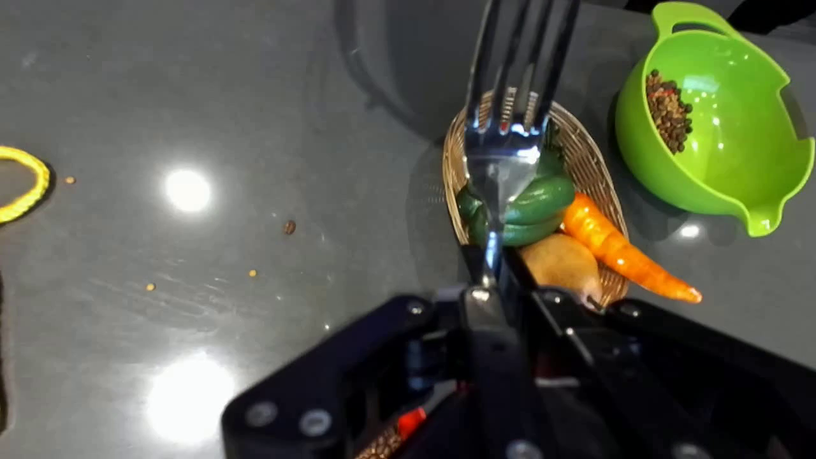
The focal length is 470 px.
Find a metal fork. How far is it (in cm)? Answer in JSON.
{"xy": [500, 162], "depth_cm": 15.2}
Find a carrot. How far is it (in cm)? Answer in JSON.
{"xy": [632, 255], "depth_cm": 38.5}
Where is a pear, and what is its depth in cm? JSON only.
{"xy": [563, 265], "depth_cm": 37.0}
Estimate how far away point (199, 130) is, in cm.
41.9
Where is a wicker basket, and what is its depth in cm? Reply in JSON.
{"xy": [596, 152], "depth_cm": 43.5}
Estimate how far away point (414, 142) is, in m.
0.464
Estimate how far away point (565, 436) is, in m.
0.082
